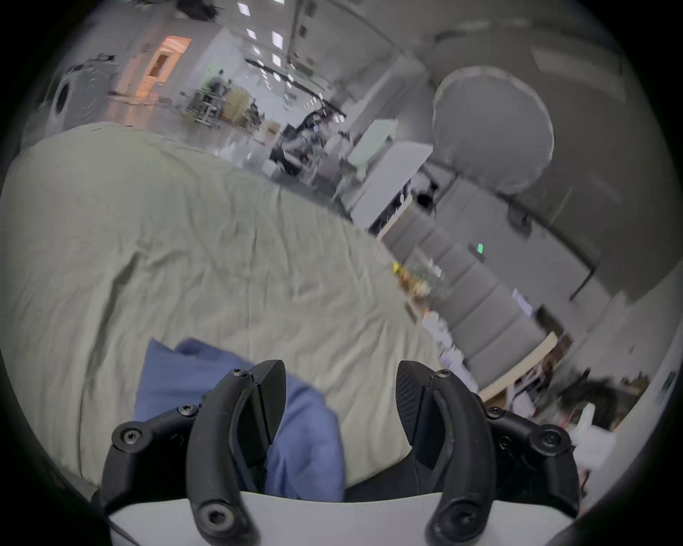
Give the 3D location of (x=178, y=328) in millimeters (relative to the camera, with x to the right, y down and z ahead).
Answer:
(-224, 75, 212)

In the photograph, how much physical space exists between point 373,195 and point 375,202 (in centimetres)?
23.4

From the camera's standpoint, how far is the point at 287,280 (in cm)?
46.6

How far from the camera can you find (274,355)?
294 mm

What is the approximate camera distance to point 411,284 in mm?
892

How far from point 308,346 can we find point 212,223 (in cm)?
37.6

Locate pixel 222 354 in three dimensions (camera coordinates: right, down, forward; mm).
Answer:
(-162, 110, 231)

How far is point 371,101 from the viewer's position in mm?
4491

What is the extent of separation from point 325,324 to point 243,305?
0.18 m

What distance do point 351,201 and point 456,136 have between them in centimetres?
296.6

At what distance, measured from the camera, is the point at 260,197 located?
2.505 ft

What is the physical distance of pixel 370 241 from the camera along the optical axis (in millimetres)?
1361

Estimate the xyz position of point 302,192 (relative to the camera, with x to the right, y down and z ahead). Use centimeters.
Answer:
(-74.9, -156.5, 364.6)

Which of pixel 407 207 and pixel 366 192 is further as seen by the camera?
pixel 366 192

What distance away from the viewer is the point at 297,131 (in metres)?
3.39

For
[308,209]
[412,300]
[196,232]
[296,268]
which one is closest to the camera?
[196,232]

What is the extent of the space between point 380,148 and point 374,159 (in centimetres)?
35.7

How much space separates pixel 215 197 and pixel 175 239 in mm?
283

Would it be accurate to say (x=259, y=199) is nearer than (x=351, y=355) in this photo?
No

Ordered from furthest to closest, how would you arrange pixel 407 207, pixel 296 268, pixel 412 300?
pixel 407 207 → pixel 412 300 → pixel 296 268

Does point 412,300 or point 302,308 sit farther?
point 412,300

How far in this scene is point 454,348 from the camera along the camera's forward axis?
2.553 ft

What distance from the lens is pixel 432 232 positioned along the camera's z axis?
1.06 meters
